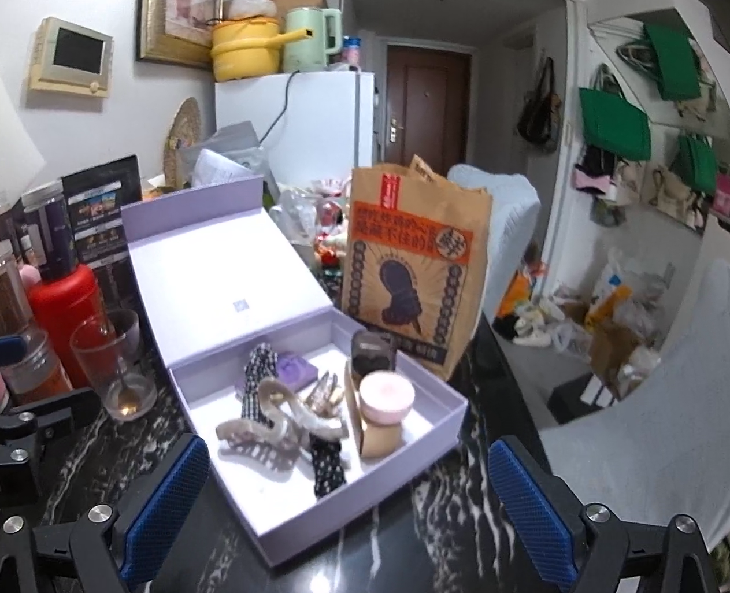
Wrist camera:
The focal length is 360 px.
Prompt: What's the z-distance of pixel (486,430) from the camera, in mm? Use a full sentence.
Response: Pixel (486,430) has a depth from the camera of 355 millimetres.

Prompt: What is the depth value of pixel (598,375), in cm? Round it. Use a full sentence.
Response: Along the camera's viewing axis, pixel (598,375) is 150 centimetres out.

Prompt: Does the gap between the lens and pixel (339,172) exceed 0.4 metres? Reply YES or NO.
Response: YES

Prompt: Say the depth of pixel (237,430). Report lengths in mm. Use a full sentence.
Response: Pixel (237,430) appears at a camera distance of 298 millimetres.

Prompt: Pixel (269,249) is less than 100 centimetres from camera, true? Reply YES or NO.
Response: YES

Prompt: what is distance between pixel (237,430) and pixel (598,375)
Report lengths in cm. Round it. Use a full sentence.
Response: The segment joining pixel (237,430) and pixel (598,375) has a length of 179 centimetres.

